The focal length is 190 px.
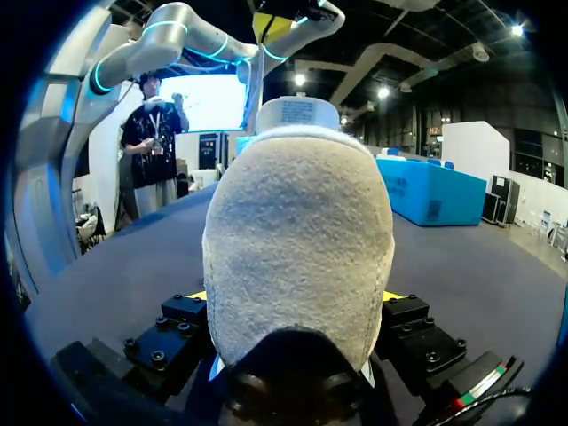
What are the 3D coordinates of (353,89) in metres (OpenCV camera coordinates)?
(2.052, -4.615, 5.294)

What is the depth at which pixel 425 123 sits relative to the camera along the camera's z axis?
476.8 cm

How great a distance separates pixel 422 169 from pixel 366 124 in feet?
23.882

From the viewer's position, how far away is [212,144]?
4287mm

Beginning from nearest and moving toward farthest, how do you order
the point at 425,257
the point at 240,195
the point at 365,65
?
1. the point at 240,195
2. the point at 425,257
3. the point at 365,65

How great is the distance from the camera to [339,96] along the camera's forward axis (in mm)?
5517

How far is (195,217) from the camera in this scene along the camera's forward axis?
35.2 cm

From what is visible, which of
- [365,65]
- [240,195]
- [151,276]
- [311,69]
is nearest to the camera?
[240,195]

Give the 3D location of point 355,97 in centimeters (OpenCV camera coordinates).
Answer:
(226.9, -464.3, 582.1)

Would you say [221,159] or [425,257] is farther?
[221,159]

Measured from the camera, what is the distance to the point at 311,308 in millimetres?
51

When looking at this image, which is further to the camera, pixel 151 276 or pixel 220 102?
pixel 220 102

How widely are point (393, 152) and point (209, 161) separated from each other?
4.551 metres

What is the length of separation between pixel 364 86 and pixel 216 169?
558.3 centimetres

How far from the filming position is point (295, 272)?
2.09 inches

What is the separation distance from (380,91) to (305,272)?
24.206 feet

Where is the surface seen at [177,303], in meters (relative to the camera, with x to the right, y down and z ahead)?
(-0.057, 0.041, 0.070)

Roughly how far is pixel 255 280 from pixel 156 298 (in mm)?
152

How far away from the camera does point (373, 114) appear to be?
6089 millimetres

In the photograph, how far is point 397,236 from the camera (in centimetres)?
30.0

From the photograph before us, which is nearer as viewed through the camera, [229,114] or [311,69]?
[229,114]

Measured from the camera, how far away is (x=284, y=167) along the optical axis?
55 millimetres

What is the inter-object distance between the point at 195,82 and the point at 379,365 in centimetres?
221.2
